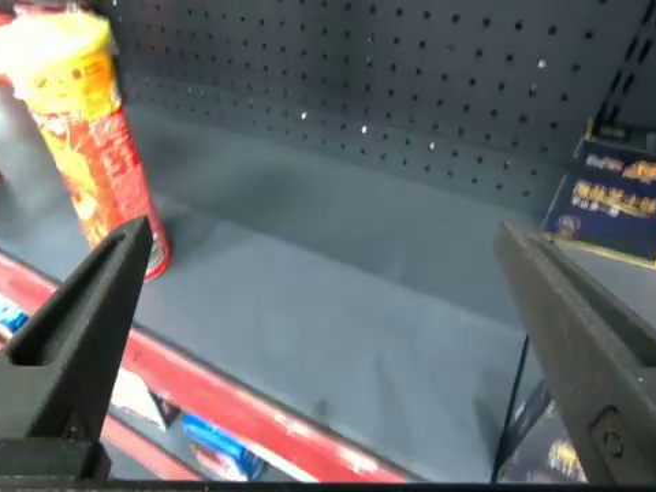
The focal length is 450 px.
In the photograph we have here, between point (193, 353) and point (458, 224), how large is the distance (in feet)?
0.886

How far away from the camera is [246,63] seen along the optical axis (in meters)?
0.492

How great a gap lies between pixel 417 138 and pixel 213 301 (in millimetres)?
256

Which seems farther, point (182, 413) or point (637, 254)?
point (182, 413)

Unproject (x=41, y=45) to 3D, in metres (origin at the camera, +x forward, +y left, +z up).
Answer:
(0.250, 0.170, 0.119)

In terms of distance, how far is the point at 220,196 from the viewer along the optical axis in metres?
0.467

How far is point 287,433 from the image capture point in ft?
0.993

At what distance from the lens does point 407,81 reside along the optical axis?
0.422 metres

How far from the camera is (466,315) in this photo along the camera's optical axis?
14.20 inches

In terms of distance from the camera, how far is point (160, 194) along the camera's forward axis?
47.1 cm

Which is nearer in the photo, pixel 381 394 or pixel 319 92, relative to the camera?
pixel 381 394

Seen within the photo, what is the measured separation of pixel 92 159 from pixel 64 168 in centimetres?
3.5

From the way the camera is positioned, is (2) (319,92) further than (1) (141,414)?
No

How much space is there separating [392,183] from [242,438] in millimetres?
294

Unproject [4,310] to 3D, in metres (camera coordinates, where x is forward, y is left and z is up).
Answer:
(0.749, 0.577, -0.116)

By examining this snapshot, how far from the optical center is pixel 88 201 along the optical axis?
323 millimetres

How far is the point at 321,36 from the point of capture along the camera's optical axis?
0.431m

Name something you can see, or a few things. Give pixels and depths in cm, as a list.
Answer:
- small canister (84,123): 27.5 cm
